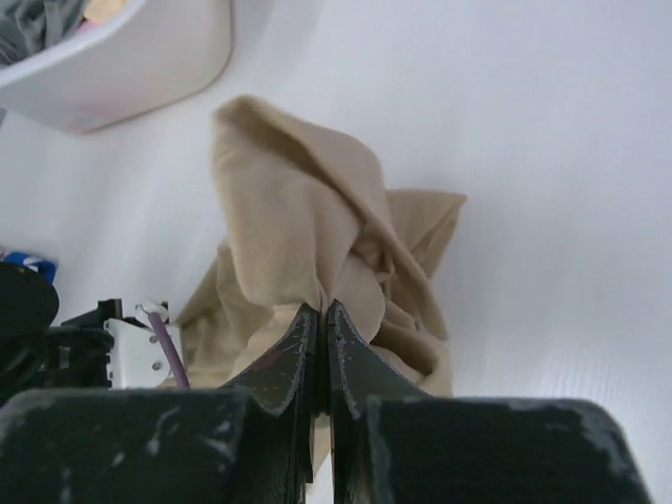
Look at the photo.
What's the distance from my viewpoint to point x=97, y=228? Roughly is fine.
21in

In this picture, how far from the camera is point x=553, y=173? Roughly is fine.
14in

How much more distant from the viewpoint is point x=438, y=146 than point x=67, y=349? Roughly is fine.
3in

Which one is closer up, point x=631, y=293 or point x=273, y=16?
point x=631, y=293

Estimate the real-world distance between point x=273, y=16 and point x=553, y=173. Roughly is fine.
15in

